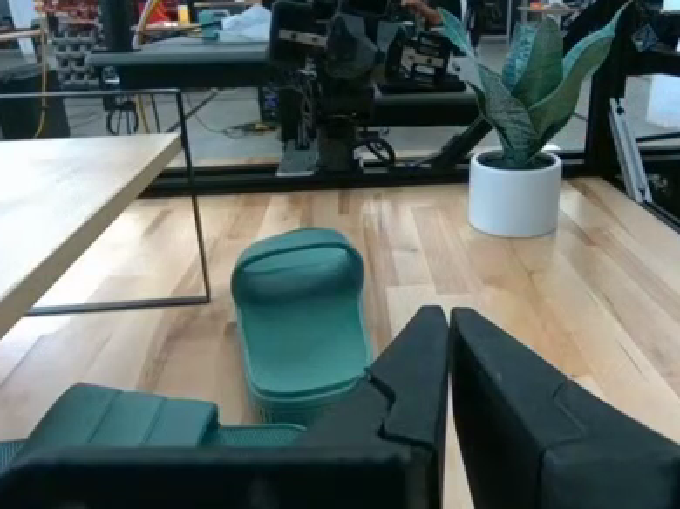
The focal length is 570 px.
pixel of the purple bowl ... Not in frame
